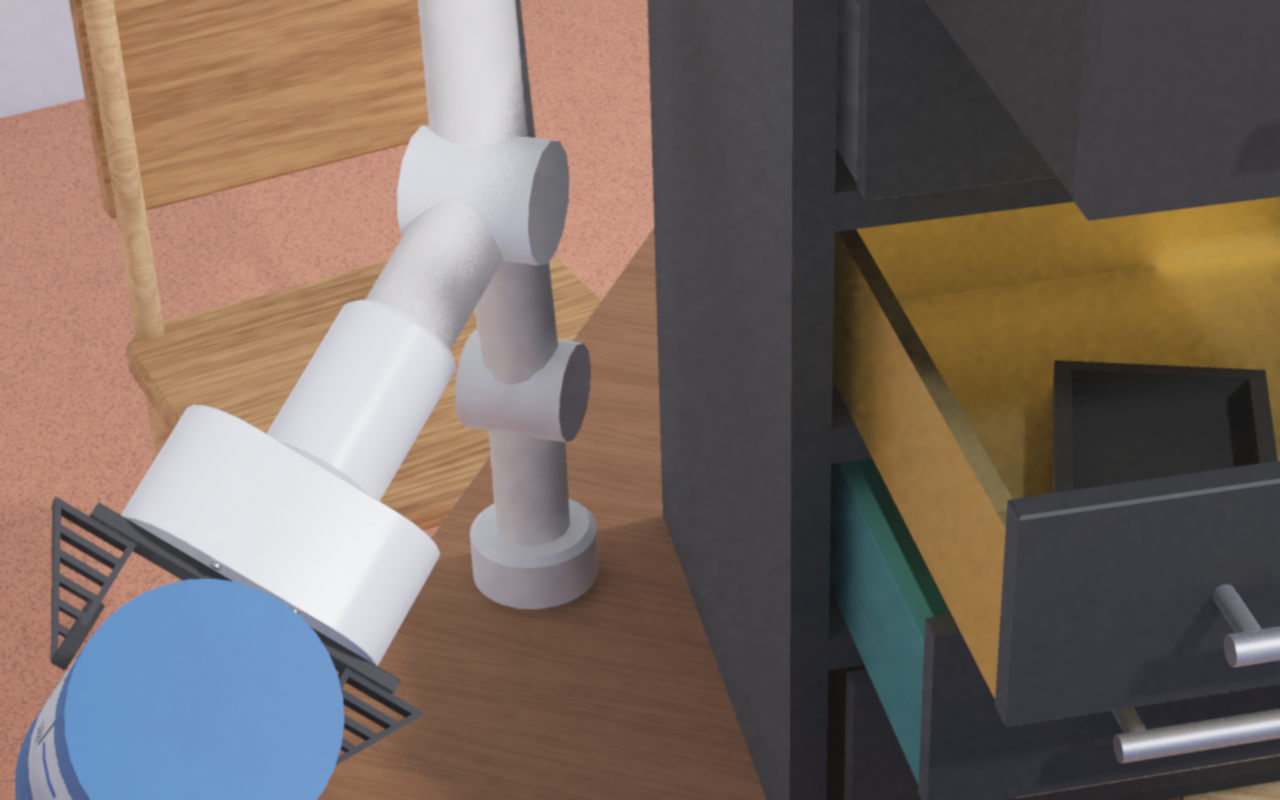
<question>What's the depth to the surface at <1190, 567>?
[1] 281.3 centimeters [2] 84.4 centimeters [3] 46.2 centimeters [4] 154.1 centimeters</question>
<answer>[2] 84.4 centimeters</answer>
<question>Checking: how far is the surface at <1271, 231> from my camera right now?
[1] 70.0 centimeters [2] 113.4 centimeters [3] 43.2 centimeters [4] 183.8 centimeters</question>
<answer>[2] 113.4 centimeters</answer>
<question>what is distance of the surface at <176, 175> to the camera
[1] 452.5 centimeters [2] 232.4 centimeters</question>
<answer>[2] 232.4 centimeters</answer>
